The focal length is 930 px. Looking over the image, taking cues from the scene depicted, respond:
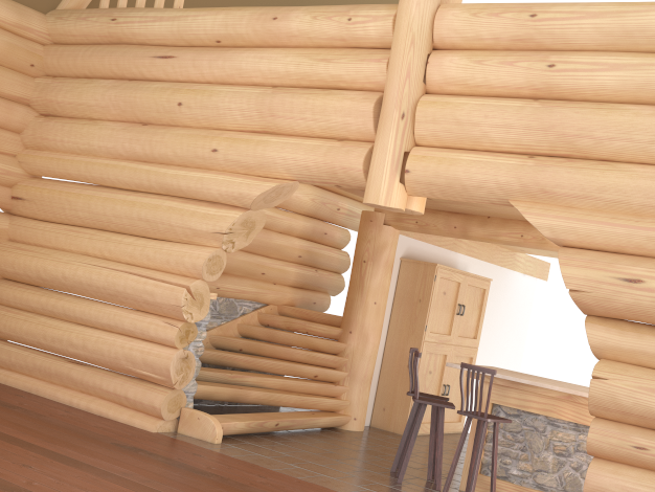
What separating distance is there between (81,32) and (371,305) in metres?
4.89

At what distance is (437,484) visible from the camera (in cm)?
910

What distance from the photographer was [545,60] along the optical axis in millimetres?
7781

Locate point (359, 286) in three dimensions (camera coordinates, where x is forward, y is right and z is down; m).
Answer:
(12.29, 0.42, 0.54)

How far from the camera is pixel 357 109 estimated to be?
8685 mm

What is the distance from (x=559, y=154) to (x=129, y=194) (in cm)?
495

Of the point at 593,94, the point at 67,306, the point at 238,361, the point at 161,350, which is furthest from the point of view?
the point at 238,361

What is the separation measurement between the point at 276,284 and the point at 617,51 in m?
6.47

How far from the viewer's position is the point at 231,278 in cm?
1208

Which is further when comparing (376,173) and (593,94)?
(376,173)

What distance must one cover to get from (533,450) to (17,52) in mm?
7389

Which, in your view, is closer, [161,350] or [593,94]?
[593,94]

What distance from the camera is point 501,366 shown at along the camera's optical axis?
1638 centimetres

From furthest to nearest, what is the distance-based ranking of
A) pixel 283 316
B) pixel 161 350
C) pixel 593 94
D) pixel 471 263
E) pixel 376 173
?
1. pixel 471 263
2. pixel 283 316
3. pixel 161 350
4. pixel 376 173
5. pixel 593 94

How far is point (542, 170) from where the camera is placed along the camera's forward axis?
7566mm

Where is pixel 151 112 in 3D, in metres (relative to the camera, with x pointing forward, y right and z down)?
(10.28, -1.91, -1.44)

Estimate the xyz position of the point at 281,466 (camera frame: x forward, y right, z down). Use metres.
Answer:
(8.93, -0.44, 2.14)

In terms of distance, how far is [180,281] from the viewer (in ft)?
31.9

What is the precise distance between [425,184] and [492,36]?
55.0 inches

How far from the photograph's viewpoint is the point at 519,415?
9.17 m

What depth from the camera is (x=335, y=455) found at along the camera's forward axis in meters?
10.0

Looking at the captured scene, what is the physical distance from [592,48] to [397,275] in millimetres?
5863

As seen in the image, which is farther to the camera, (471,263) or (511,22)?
(471,263)
